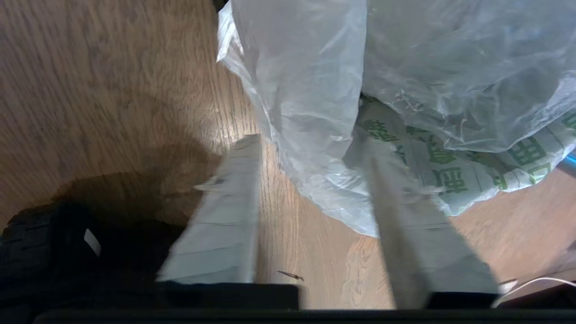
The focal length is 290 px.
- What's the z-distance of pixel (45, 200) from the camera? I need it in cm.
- about 44.5 cm
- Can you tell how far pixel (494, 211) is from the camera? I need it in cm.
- about 82.5 cm
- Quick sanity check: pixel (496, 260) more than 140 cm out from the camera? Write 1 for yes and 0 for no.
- 0
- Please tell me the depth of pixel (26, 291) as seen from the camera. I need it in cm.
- about 31.1 cm
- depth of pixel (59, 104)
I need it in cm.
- about 37.4 cm
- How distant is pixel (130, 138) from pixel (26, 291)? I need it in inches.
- about 8.4 in
